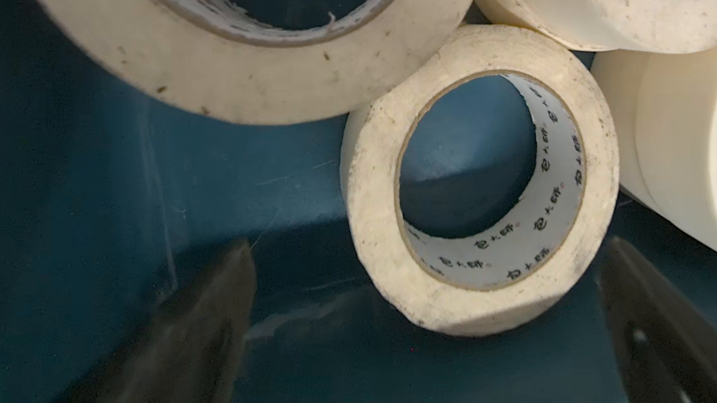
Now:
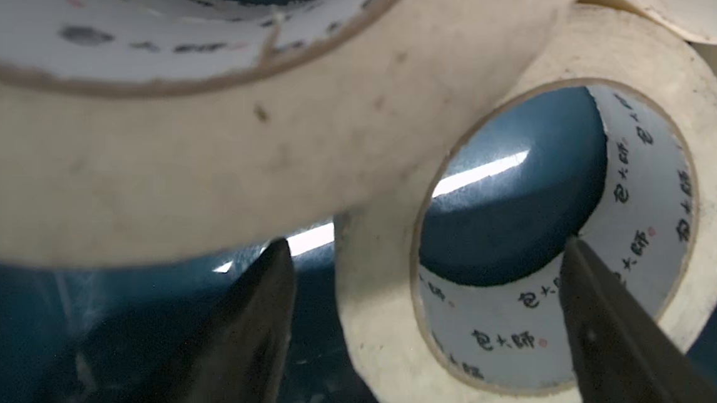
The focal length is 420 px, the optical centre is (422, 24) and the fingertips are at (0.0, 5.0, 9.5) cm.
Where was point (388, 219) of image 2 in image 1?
[380, 156]
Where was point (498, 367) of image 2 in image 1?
[455, 274]
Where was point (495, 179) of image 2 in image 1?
[455, 156]
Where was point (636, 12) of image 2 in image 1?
[532, 29]
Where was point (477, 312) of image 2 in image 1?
[443, 249]
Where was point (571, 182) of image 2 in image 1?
[512, 162]
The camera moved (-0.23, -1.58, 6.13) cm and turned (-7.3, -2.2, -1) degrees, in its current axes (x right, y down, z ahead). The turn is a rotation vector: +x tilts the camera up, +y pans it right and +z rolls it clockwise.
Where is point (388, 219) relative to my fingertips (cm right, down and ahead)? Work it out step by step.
In image 1: (380, 156)
Lens distortion: small
Without the rotation = (380, 156) rotated by (7.3, 2.2, 1) degrees = (396, 98)
Parallax in y = 98 - 219 = -121 px
Pixels from centre = 98 - 24 = 74 px
Depth = (focal length * move down - pixels from centre * move ahead) / parallax = (420 * (-1.58) - 74 * 6.13) / (-121) = (-663.6 - 453.62) / (-121) = -1117.22 / (-121) = 9.2 cm
Right of the camera ≈ -0.7 cm
Down from the camera ≈ 4.0 cm
From the fingertips = (right, down, depth) - fingertips = (-0.7, 4.0, 9.2) - (0.0, 5.0, 9.5) = (-0.7, -1.0, -0.3) cm
Between the fingers? maybe
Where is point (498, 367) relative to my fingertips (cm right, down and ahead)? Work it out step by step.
In image 1: (455, 274)
Lens distortion: small
Without the rotation = (455, 274) rotated by (7.3, 2.2, 1) degrees = (465, 208)
Parallax in y = 208 - 367 = -159 px
Pixels from centre = 208 - 24 = 184 px
Depth = (focal length * move down - pixels from centre * move ahead) / parallax = (420 * (-1.58) - 184 * 6.13) / (-159) = (-663.6 - 1127.92) / (-159) = -1791.52 / (-159) = 11.3 cm
Right of the camera ≈ 2.0 cm
Down from the camera ≈ 8.7 cm
From the fingertips = (right, down, depth) - fingertips = (2.0, 8.7, 11.3) - (0.0, 5.0, 9.5) = (2.0, 3.7, 1.8) cm
Between the fingers? no
